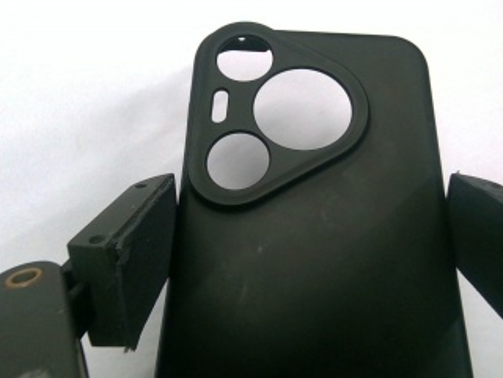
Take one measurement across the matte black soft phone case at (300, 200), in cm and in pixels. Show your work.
Actual size ≈ 7.3 cm
Endpoints: (179, 200), (444, 200)
Apparent size = 444 − 179 = 265 px
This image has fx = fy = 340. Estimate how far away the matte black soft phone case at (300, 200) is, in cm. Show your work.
Depth = focal length × actual size / apparent size = 340 × 7.3 / 265 = 9.4 cm
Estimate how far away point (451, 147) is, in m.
0.169
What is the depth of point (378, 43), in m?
0.106
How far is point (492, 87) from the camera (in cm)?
18.6
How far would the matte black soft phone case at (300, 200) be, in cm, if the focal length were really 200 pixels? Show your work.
Depth = focal length × actual size / apparent size = 200 × 7.3 / 265 = 5.5 cm
